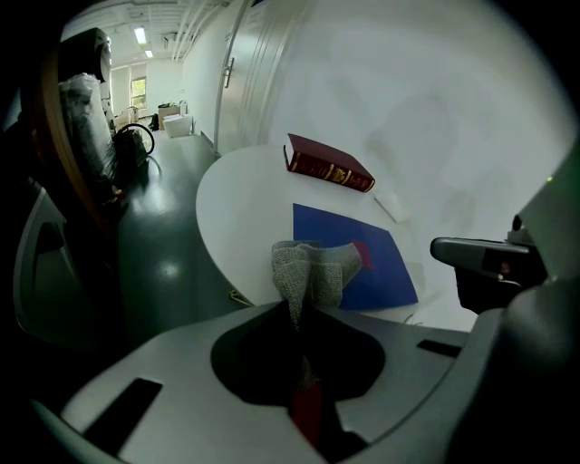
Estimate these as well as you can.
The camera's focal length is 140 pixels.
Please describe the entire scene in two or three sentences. A wide-angle view looks past a gripper towards a white table with a rounded edge, on which lie a thick dark red book with gold markings and a flat blue item, with a grey cloth at the gripper's jaws. The table stands against a white wall, and to the left a corridor with a dark, shiny floor leads past a door towards a bright window. Various items, including a wheel and some boxes, stand along the corridor.
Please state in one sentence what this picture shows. The picture shows a gripper at a white table with a grey cloth between its jaws, near a flat blue item and a thick dark red book.
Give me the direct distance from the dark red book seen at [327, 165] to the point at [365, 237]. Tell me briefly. Estimated: 17.0cm.
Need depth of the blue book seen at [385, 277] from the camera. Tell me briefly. About 17.4cm from the camera.
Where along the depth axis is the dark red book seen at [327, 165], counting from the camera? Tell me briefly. Somewhere near 27.0cm.
